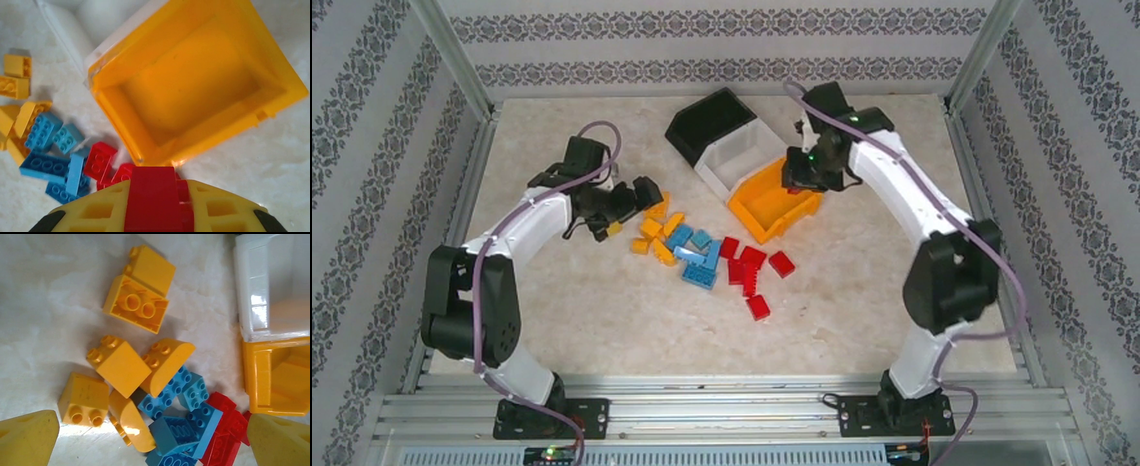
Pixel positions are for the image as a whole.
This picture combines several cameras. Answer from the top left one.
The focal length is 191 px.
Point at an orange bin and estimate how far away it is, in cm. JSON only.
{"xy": [194, 82], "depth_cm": 22.9}
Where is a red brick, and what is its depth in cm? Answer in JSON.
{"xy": [153, 191], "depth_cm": 7.5}
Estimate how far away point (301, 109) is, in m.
0.205
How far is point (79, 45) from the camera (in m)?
0.237
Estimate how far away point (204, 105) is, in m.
0.229
